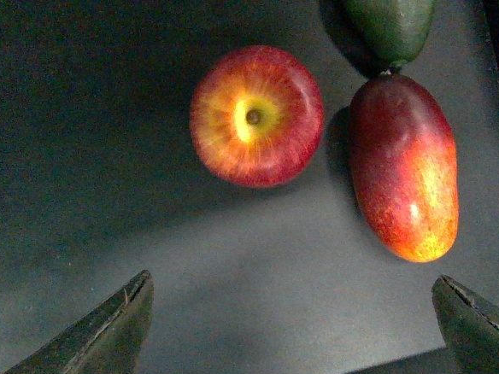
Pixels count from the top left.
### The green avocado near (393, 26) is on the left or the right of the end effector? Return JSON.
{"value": "right"}

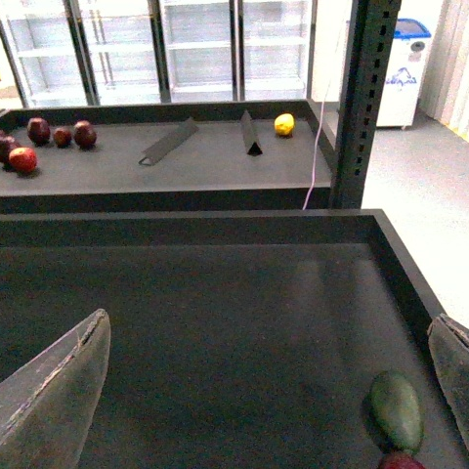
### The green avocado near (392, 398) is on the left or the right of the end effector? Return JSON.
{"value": "right"}

